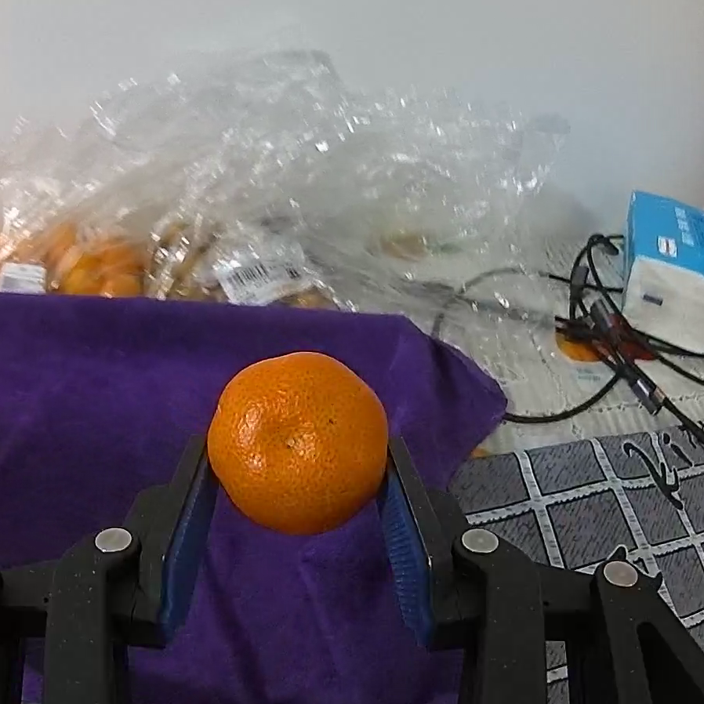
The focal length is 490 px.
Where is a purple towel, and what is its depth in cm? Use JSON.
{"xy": [293, 682], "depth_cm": 13.7}
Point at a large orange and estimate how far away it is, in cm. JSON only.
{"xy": [297, 434], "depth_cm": 9.8}
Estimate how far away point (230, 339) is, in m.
0.26
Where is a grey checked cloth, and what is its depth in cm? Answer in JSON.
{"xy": [611, 505], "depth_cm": 17.5}
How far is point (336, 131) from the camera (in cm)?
28.5
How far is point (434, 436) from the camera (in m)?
0.19
